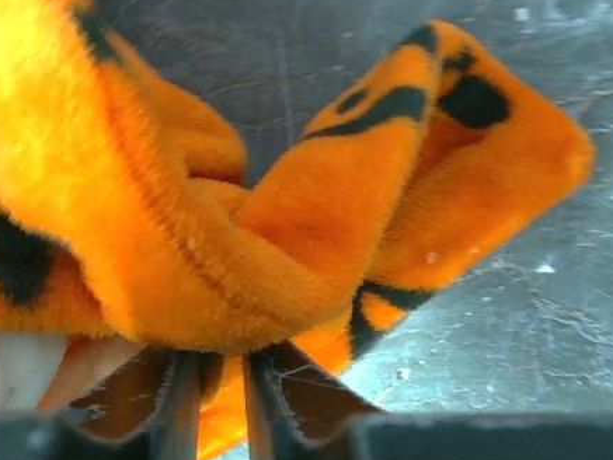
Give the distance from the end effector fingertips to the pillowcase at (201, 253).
About 46 millimetres from the pillowcase at (201, 253).
